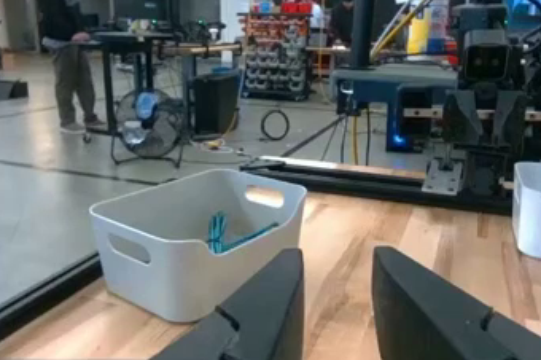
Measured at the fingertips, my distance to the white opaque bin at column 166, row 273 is 12.0 in.
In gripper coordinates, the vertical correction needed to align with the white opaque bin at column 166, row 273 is 5.8 in down.
